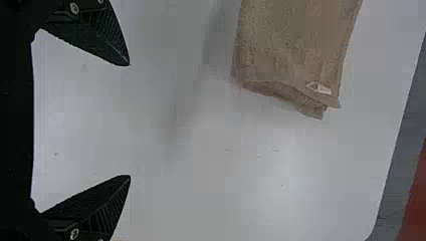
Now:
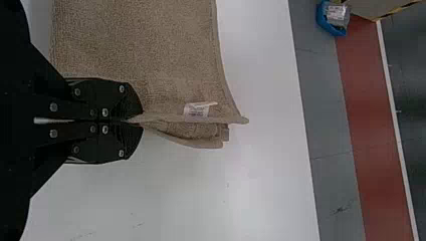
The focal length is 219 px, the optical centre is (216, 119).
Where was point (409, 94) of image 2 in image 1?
out of view
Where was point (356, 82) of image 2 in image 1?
out of view
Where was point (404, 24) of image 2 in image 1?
out of view
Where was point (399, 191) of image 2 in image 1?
out of view
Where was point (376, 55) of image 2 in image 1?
out of view
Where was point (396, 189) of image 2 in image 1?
out of view
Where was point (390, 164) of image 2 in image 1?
out of view
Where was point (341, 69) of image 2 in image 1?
out of view
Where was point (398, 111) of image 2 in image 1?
out of view
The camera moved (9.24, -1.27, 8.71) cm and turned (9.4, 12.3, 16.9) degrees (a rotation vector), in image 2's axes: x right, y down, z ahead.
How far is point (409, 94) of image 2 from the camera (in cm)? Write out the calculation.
Same point in image 1: out of view, so can't triangulate
Depth by eye ≈ 262.5 cm
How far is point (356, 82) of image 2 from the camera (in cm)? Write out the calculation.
Same point in image 1: out of view, so can't triangulate
Depth by eye ≈ 202.1 cm
